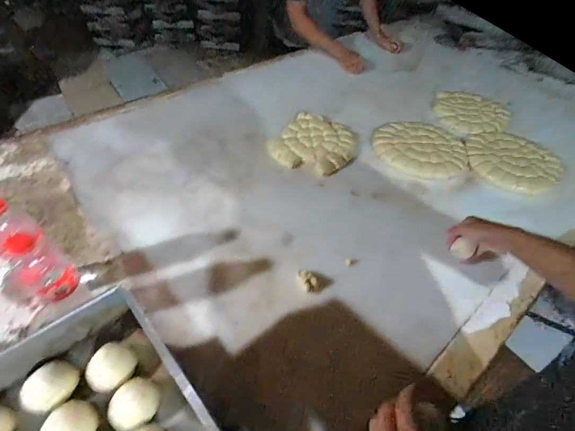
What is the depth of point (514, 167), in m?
0.905
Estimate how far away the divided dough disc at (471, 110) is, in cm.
105.9
